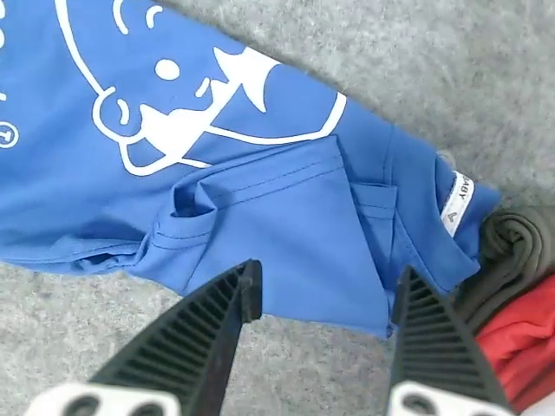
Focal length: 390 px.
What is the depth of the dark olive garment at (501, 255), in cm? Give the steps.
True size ≈ 3.3 cm
Edges: (484, 234), (528, 288)
Apparent size = √((528 - 484)² + (288 - 234)²) = 70 px
Distance = focal length × true size / apparent size = 390 × 3.3 / 70 = 18.4 cm
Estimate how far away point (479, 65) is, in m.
0.206
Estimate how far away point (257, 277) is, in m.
0.125
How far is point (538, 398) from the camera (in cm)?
16.8
